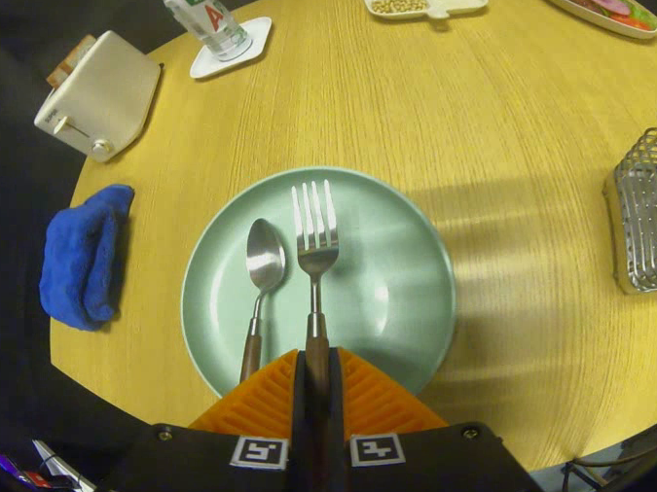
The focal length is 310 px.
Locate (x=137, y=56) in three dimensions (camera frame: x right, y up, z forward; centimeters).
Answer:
(-31.1, 34.4, 34.2)

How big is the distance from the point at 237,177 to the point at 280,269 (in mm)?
124

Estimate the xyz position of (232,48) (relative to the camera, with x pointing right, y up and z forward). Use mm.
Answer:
(-131, 305, 328)

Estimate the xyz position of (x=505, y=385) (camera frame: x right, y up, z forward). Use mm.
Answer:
(108, -101, 151)

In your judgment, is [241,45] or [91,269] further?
[241,45]

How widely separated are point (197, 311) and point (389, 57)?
0.33m

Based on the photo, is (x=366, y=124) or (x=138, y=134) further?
(x=138, y=134)

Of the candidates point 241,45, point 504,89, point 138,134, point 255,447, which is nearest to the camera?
point 255,447

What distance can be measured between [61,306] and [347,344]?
0.32m

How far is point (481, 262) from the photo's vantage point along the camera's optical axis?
0.18 meters

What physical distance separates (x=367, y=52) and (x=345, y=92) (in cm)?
7.6

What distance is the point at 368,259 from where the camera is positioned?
0.21 meters

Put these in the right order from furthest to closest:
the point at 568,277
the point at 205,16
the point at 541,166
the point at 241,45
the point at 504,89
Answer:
1. the point at 241,45
2. the point at 205,16
3. the point at 504,89
4. the point at 541,166
5. the point at 568,277

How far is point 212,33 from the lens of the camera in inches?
11.48

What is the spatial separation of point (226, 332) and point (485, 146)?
256mm

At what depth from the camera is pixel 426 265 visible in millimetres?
185

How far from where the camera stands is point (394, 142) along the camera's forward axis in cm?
23.4

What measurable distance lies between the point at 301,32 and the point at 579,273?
17.57 inches

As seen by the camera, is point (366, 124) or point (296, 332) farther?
point (366, 124)

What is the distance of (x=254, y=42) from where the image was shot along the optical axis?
13.45 inches

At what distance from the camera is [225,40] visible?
1.024 ft

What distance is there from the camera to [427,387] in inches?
6.73

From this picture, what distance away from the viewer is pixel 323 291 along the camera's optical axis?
0.21 meters
